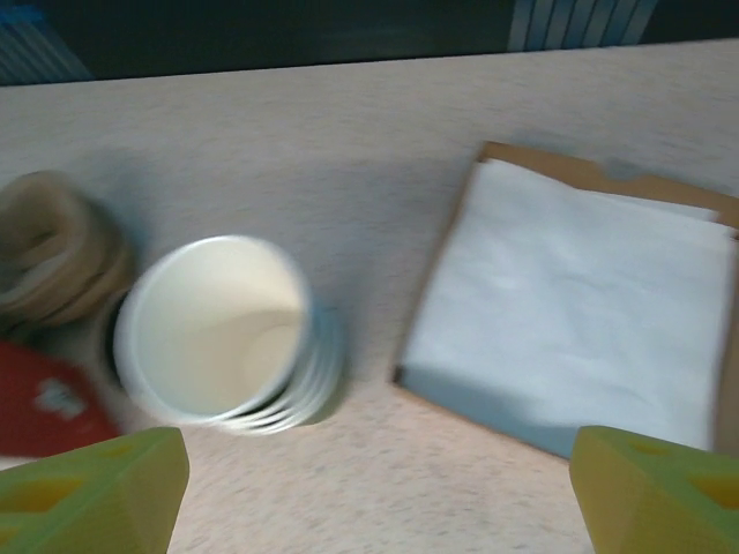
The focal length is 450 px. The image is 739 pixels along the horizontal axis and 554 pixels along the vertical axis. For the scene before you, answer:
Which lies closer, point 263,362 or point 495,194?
point 263,362

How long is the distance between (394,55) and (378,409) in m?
0.368

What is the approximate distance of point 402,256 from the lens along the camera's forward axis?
399mm

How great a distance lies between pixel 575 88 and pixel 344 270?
29.1 cm

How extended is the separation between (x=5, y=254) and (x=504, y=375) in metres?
0.416

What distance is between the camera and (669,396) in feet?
1.017

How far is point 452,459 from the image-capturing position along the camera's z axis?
33.2 centimetres

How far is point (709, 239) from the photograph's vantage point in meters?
0.344

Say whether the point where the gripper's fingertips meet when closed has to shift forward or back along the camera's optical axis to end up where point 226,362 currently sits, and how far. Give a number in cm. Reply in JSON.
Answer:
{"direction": "forward", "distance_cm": 18.3}

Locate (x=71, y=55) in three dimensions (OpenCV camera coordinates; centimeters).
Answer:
(-34.4, -25.9, 51.3)

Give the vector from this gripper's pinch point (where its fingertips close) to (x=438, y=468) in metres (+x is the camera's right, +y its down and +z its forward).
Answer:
(0.048, 0.103, 0.239)

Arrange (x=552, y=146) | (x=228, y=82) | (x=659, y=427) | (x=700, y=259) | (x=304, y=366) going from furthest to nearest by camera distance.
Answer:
(x=228, y=82) → (x=552, y=146) → (x=700, y=259) → (x=659, y=427) → (x=304, y=366)

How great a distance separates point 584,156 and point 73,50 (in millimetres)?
561

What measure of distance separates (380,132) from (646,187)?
0.242m

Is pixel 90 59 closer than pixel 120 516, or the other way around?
pixel 120 516

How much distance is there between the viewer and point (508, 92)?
0.450m

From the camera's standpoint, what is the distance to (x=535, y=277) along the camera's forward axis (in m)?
0.353

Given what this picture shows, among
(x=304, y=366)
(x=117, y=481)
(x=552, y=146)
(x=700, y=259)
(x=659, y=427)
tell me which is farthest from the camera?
(x=552, y=146)

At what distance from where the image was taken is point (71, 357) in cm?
40.1

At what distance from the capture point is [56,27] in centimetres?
47.9

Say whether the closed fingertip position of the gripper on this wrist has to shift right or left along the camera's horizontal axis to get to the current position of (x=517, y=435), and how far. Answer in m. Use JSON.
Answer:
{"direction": "right", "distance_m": 0.101}

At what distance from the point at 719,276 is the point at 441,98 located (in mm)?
291

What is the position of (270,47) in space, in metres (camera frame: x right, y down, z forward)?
(-0.109, -0.253, 0.486)

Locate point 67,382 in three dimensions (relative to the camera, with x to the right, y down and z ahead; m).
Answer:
(-0.242, 0.080, 0.356)

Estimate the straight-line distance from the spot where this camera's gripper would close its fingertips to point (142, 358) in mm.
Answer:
158

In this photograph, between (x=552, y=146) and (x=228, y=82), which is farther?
(x=228, y=82)

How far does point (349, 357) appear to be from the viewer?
0.372 meters
